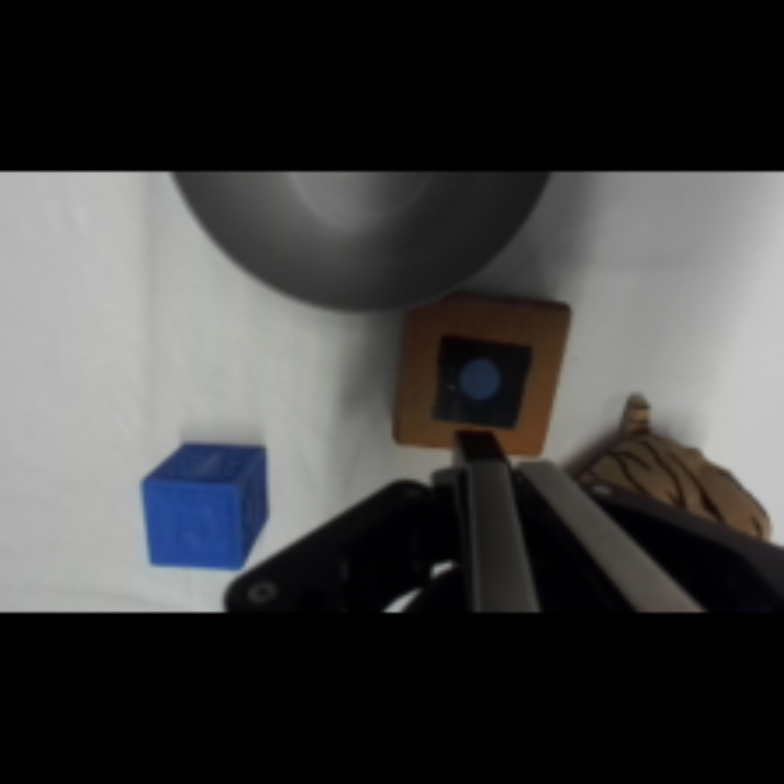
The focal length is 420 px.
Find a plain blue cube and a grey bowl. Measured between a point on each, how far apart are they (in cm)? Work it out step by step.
Plain blue cube: pixel (204, 509), depth ≈ 25.0 cm
Grey bowl: pixel (341, 239), depth ≈ 24.8 cm
Gap across the image ≈ 17.8 cm
Depth gap = 25.0 − 24.8 = 0.2 cm
Distance = √(gap across the image² + depth gap²) = √(17.8² + 0.2²) = 17.8 cm
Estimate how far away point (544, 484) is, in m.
0.107
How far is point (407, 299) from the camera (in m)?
0.209
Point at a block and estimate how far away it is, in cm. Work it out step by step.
Location: (467, 362)
Opposite edges: (400, 366), (556, 381)
Apparent size = √((556 − 400)² + (381 − 366)²) = 157 px
Physical size ≈ 9.0 cm
Distance = focal length × physical size ÷ apparent size = 420 × 9.0 ÷ 157 = 24.1 cm
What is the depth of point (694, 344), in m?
0.273
